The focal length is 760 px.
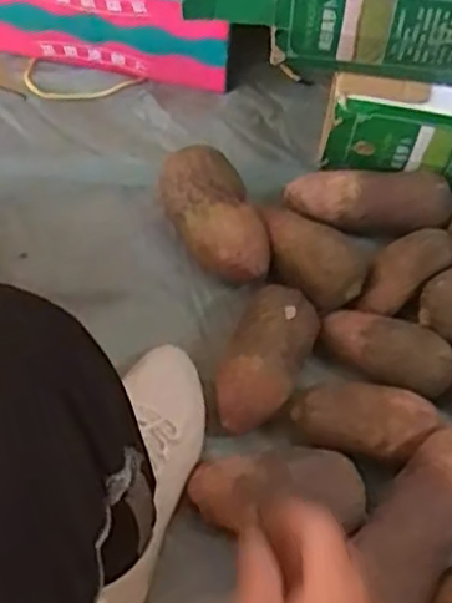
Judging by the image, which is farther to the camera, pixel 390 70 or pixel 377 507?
pixel 390 70

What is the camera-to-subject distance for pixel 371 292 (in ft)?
2.575

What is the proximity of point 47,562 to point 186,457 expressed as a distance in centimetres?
39.5

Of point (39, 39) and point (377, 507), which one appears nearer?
point (377, 507)

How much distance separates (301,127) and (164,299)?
1.033 feet

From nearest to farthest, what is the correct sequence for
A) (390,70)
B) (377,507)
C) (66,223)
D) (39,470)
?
1. (39,470)
2. (377,507)
3. (390,70)
4. (66,223)

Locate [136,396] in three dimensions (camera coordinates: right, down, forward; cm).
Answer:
(-8.1, 8.4, 69.9)

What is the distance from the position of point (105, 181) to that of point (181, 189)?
0.124 meters

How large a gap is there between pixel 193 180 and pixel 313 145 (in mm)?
241

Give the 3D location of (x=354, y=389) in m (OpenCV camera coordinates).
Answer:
(0.118, 0.079, 0.719)

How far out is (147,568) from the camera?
662 millimetres

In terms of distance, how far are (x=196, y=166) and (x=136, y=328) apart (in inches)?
7.08

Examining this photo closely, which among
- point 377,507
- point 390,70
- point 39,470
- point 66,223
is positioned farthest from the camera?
point 66,223

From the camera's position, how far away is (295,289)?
0.757 meters

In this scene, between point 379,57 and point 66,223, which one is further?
point 66,223

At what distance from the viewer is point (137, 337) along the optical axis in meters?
0.784

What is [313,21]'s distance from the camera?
714mm

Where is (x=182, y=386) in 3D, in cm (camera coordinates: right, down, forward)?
(-4.0, 7.6, 70.6)

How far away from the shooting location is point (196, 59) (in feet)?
2.880

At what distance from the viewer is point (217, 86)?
922mm

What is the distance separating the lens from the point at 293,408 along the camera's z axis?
0.738 metres

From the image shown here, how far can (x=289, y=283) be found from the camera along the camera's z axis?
760mm

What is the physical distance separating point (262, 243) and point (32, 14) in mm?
404
